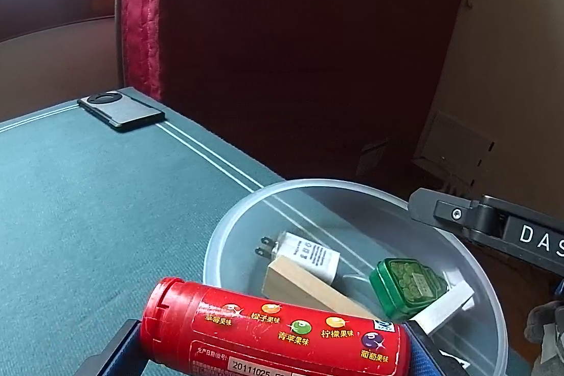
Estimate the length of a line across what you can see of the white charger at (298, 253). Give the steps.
Physical size ≈ 5.9 cm
Endpoints: (262, 238), (336, 269)
Size in pixels = sqrt((336 - 262)^2 + (269 - 238)^2) = 80 px
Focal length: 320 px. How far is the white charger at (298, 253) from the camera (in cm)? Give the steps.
Depth = focal length * physical size / size in pixels = 320 * 5.9 / 80 = 23.6 cm
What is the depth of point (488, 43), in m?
1.198
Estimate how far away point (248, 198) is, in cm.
22.8
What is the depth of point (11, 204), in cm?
21.8
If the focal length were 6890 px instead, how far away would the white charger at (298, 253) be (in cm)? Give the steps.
Depth = focal length * physical size / size in pixels = 6890 * 5.9 / 80 = 508.1 cm
